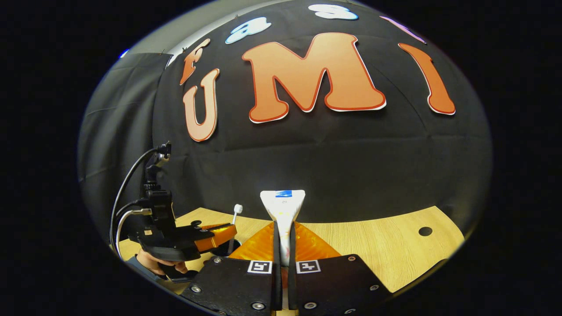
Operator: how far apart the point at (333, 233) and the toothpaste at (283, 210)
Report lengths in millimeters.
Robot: 290 mm
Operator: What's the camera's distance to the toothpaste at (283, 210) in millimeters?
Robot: 135 mm
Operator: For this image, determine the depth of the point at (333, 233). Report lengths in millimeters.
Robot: 325 mm
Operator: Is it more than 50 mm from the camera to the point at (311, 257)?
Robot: Yes
